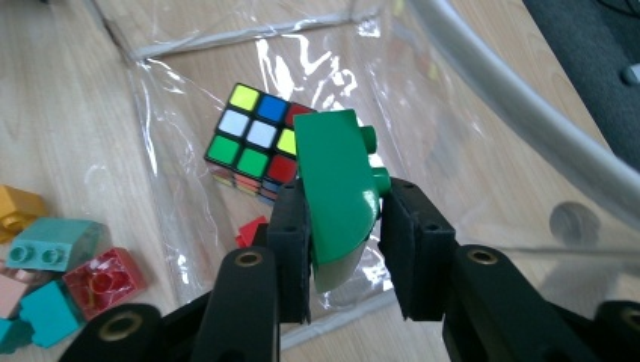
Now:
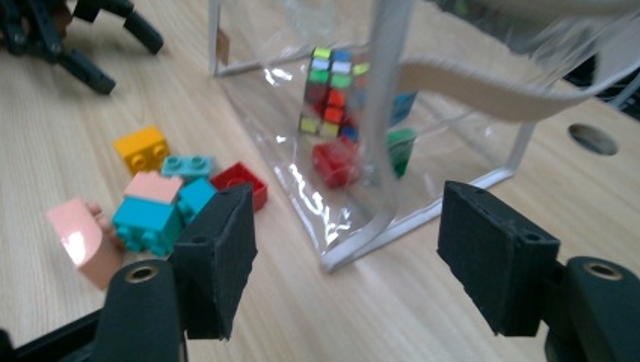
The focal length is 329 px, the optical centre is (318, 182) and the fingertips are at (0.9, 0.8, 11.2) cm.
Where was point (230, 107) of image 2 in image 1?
[134, 123]
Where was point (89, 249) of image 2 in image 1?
out of view
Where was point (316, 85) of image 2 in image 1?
[217, 167]
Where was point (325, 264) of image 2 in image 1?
out of view
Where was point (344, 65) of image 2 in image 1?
[268, 131]
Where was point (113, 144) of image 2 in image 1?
out of view
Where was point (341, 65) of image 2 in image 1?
[264, 129]
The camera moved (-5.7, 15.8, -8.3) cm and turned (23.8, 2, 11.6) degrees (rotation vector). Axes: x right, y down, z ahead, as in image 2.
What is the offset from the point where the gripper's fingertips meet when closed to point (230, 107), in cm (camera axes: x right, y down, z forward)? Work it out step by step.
Match in image 1: (134, 123)
Lens distortion: small
With the camera's turn undone = (134, 123) rotated by (-23.8, -2, -11.6) degrees = (117, 304)
Shift in y = 304 − 107 = 197 px
Pixels from centre = 304 − 182 = 122 px
Depth = (focal length × move down − pixels from centre × move ahead) / shift = (329 × 15.8 − 122 × (-8.3)) / 197 = (5198.2 − (-1012.6)) / 197 = 6210.8 / 197 = 31.5 cm
Right of the camera = (x − centre x) × depth / focal length = (230 − 318) × 31.5 / 329 = -8.4 cm
Down from the camera = (y − centre y) × depth / focal length = (107 − 182) × 31.5 / 329 = -7.2 cm
From the fingertips = (right, down, depth) − fingertips = (-8.4, -7.2, 31.5) − (0.9, 0.8, 11.2) = (-9.3, -8.0, 20.3) cm
If I closed now, would that point be between the fingertips? no
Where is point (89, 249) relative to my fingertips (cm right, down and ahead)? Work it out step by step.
Match in image 1: out of view, so can't triangulate
Estimated depth ≈ 17.9 cm
Right of the camera ≈ -12.6 cm
Down from the camera ≈ 3.7 cm
From the fingertips = (right, down, depth) − fingertips = (-12.6, 3.7, 17.9) − (0.9, 0.8, 11.2) = (-13.5, 2.9, 6.7) cm
If I closed now, would that point be between the fingertips? no
